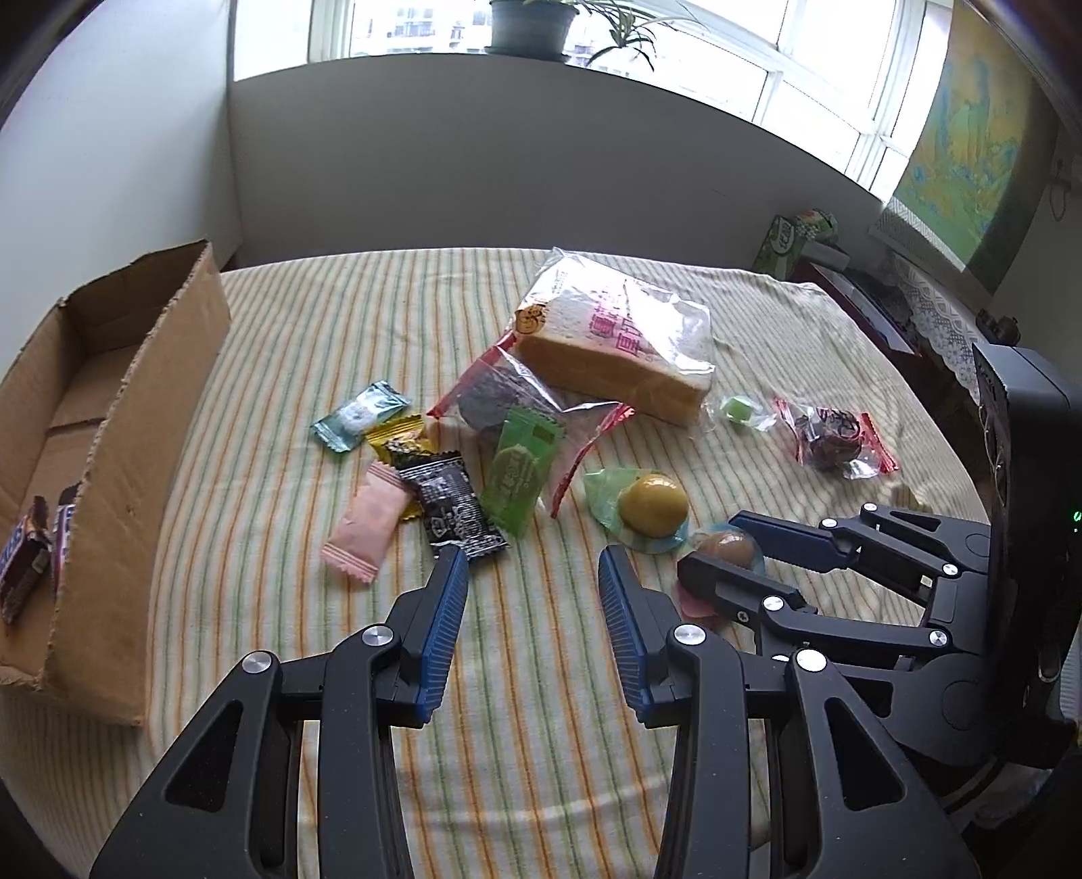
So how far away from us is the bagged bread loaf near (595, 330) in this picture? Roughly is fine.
about 20 centimeters
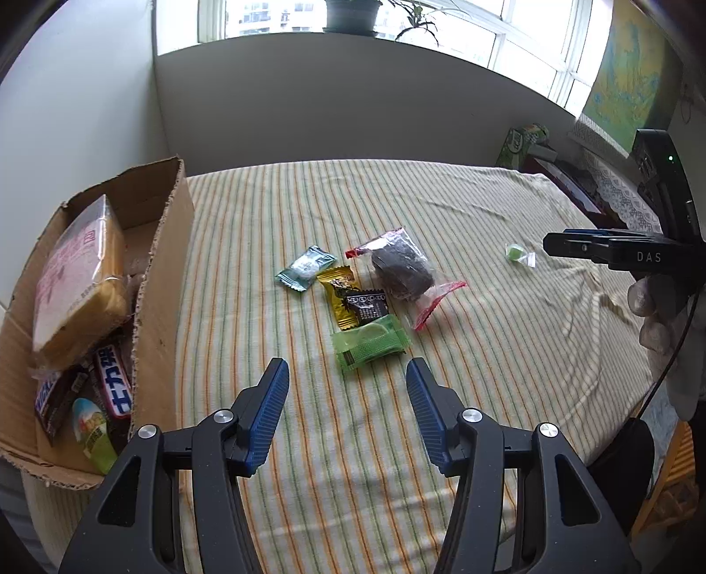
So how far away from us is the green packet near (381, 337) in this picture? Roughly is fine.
about 16 centimeters
